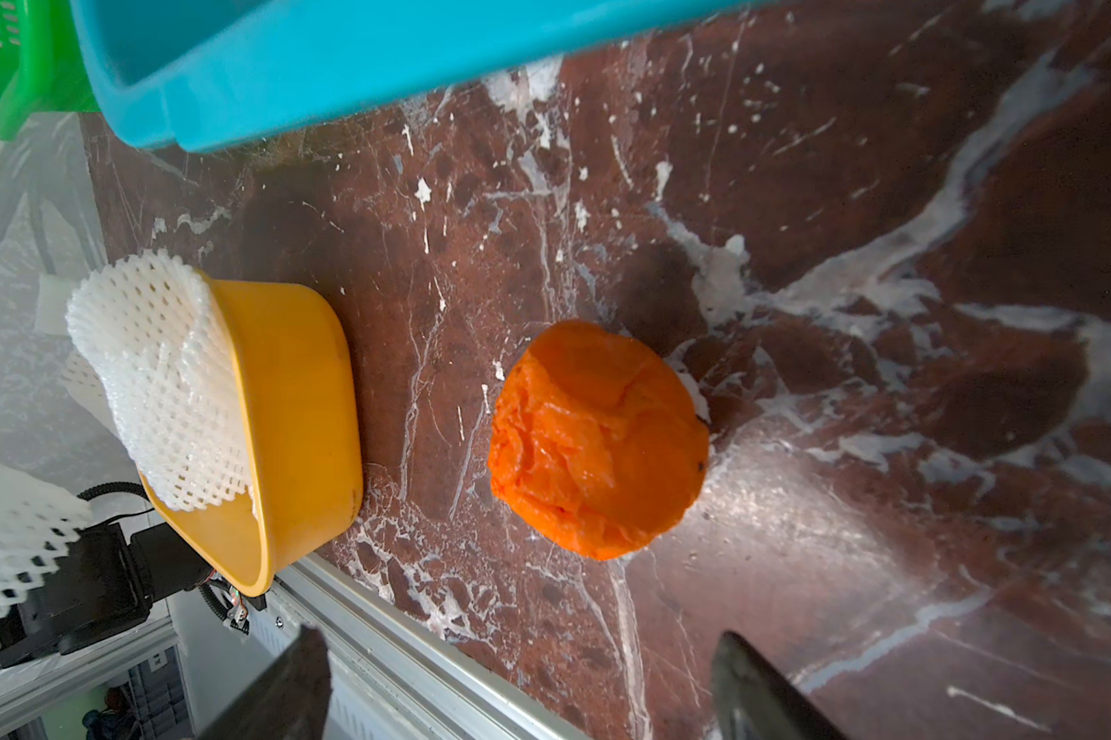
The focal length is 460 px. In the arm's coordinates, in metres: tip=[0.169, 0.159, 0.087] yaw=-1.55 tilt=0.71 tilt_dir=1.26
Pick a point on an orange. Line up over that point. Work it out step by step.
Orange: at (600, 433)
Where the gripper would land: (601, 568)
Gap right in the image ≈ 0.000 m
Gap up in the image ≈ 0.036 m
Image right, in the arm's axes = (cos(yaw), sin(yaw)) = (cos(-1.55), sin(-1.55)) = (0.021, -1.000)
Image up, in the arm's axes = (-sin(yaw), cos(yaw)) = (1.000, 0.021)
Move = gap right * image right + gap up * image up = 0.000 * (0.021, -1.000) + 0.036 * (1.000, 0.021) = (0.036, 0.001) m
Target = tip + move = (0.169, 0.159) + (0.036, 0.001) = (0.205, 0.160) m
Length of the move = sqrt(0.036^2 + 0.001^2) = 0.036 m
Lined up before the move (within 0.02 m)? 0.036 >= 0.02, so no
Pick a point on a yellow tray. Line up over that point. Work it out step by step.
Yellow tray: at (286, 330)
Where the gripper would land: (601, 568)
Gap right in the image ≈ -0.181 m
Gap up in the image ≈ 0.040 m
Image right, in the arm's axes = (cos(yaw), sin(yaw)) = (cos(-1.55), sin(-1.55)) = (0.021, -1.000)
Image up, in the arm's axes = (-sin(yaw), cos(yaw)) = (1.000, 0.021)
Move = gap right * image right + gap up * image up = -0.181 * (0.021, -1.000) + 0.040 * (1.000, 0.021) = (0.036, 0.182) m
Target = tip + move = (0.169, 0.159) + (0.036, 0.182) = (0.205, 0.341) m
Length of the move = sqrt(0.036^2 + 0.182^2) = 0.186 m
Lined up before the move (within 0.02 m)? 0.186 >= 0.02, so no
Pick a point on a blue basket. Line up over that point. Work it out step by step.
Blue basket: at (222, 60)
Where the gripper would land: (601, 568)
Gap right in the image ≈ -0.048 m
Gap up in the image ≈ 0.104 m
Image right, in the arm's axes = (cos(yaw), sin(yaw)) = (cos(-1.55), sin(-1.55)) = (0.021, -1.000)
Image up, in the arm's axes = (-sin(yaw), cos(yaw)) = (1.000, 0.021)
Move = gap right * image right + gap up * image up = -0.048 * (0.021, -1.000) + 0.104 * (1.000, 0.021) = (0.103, 0.050) m
Target = tip + move = (0.169, 0.159) + (0.103, 0.050) = (0.272, 0.209) m
Length of the move = sqrt(0.103^2 + 0.050^2) = 0.114 m
Lined up before the move (within 0.02 m)? 0.114 >= 0.02, so no
